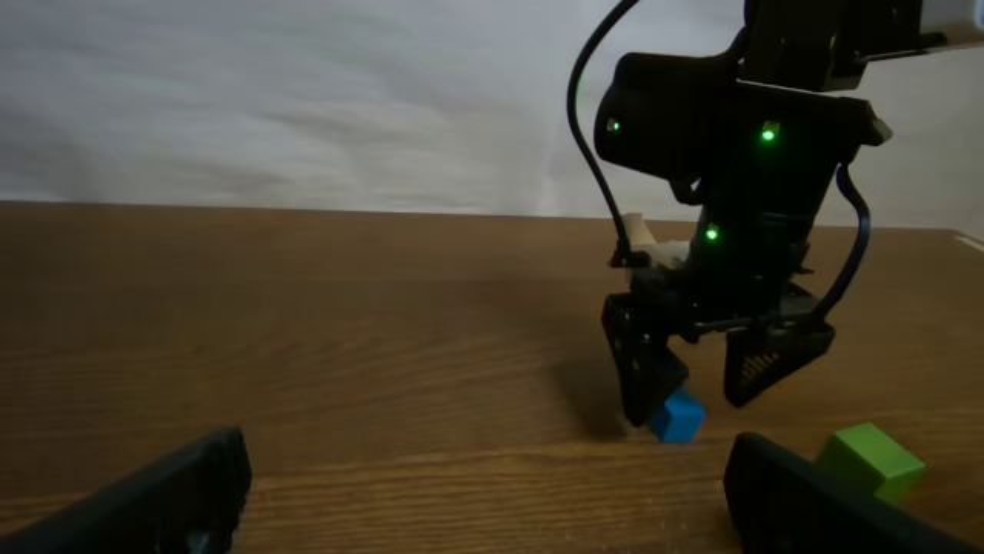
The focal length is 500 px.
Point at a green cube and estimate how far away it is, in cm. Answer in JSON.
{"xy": [869, 459], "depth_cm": 26.2}
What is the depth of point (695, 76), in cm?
26.2
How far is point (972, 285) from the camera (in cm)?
67.3
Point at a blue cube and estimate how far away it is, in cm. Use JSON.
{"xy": [675, 416], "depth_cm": 34.3}
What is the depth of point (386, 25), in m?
0.53
